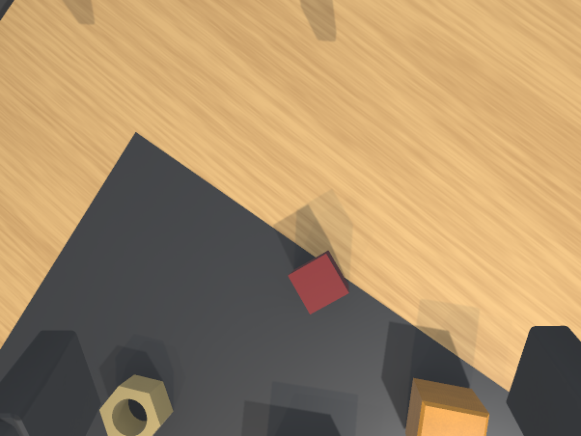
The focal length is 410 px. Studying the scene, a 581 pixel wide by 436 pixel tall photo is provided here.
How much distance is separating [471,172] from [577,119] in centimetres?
5.8

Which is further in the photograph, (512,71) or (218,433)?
(218,433)

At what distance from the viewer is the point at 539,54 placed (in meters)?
0.21

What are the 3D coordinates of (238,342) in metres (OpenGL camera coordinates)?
(-0.030, -0.072, -0.234)

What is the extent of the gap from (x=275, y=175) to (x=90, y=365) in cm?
16.2

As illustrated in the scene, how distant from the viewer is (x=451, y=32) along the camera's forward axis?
218 mm

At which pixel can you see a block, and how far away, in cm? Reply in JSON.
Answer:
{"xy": [445, 419], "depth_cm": 18.9}

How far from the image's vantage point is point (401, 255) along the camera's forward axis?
0.22 m

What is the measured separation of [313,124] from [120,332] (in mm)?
168

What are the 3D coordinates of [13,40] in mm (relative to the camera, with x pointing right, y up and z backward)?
(-173, 112, -255)

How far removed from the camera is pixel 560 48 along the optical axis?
21.0cm

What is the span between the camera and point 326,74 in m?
0.23

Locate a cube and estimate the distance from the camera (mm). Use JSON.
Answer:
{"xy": [319, 282], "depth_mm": 205}

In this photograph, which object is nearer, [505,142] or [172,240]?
[505,142]

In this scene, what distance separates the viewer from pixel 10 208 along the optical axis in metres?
0.26

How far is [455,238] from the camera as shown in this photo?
217mm

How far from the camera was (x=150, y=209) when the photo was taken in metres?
0.24

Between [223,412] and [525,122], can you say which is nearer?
[525,122]

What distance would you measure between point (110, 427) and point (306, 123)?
0.20 m

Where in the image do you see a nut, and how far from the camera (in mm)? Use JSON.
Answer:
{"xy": [123, 417], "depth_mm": 236}
